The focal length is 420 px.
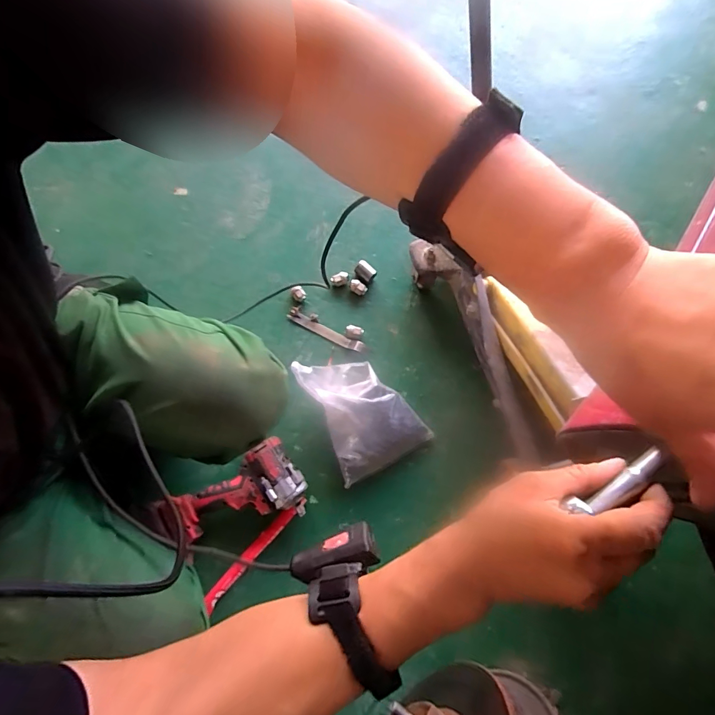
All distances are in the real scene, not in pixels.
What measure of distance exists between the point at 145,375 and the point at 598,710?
2.870 ft

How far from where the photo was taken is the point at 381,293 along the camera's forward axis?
840 millimetres

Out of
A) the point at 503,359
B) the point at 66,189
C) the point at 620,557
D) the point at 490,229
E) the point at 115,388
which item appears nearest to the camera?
the point at 490,229

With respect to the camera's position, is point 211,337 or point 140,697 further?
point 211,337

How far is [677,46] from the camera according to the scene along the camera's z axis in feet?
3.450

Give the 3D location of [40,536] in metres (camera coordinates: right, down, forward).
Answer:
(-0.324, 0.183, 0.427)

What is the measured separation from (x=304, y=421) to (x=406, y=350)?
0.239 m

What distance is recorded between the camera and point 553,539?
24.8 cm

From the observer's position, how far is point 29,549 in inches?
16.33

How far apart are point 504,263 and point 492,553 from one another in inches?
7.20

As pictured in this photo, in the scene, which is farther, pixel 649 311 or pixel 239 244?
pixel 239 244

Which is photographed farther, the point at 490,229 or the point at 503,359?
the point at 503,359

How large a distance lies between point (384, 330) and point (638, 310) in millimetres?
627

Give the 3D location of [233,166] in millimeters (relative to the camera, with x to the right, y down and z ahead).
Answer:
(-259, -399, 872)

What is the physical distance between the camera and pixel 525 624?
2.394ft

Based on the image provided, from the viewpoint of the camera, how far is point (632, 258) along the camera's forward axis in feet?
0.657

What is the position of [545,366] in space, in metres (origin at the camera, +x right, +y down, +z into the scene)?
(0.283, 0.014, 0.629)

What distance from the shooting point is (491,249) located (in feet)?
0.733

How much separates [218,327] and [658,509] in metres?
0.436

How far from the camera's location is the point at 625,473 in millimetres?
275

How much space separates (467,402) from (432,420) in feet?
0.248

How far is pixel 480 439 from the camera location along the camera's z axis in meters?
0.762

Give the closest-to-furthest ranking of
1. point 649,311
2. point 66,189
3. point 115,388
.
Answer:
point 649,311 → point 115,388 → point 66,189
